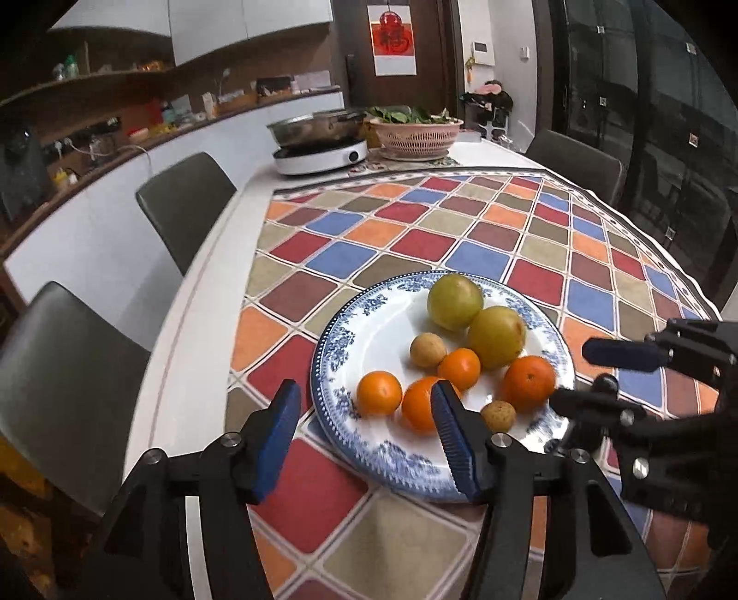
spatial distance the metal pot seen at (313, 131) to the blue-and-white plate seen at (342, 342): 56 cm
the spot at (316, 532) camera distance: 14 cm
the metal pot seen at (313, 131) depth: 56 cm
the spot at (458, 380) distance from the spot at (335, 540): 14 cm
